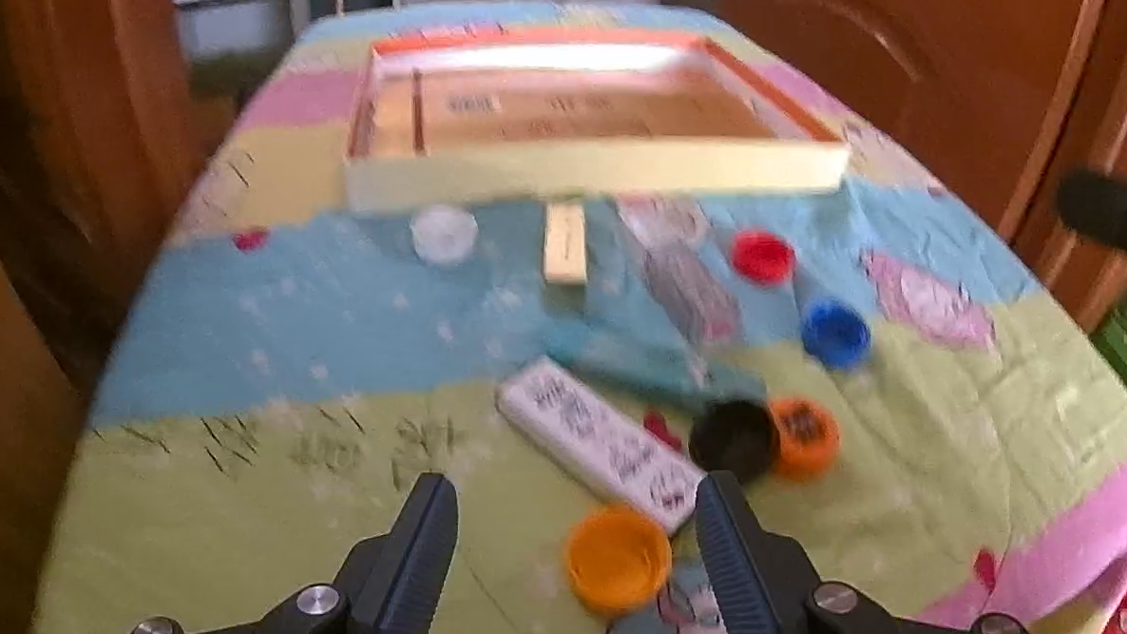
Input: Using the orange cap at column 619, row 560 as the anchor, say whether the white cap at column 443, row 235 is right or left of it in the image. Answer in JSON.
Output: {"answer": "left"}
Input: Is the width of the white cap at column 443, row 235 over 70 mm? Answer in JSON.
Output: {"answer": false}
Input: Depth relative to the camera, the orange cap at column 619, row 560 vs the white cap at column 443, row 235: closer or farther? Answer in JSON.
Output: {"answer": "closer"}
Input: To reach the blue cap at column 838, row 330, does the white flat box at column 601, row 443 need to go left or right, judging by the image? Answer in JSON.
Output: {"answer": "right"}
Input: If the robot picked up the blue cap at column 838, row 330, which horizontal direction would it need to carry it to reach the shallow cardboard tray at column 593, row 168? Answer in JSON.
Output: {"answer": "left"}
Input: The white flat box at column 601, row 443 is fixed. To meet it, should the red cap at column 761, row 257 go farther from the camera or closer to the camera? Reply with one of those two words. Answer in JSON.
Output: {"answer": "closer"}
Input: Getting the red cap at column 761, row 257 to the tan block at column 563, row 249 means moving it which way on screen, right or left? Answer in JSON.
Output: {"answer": "left"}
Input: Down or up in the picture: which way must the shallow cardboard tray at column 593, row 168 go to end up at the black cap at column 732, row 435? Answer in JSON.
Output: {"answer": "down"}
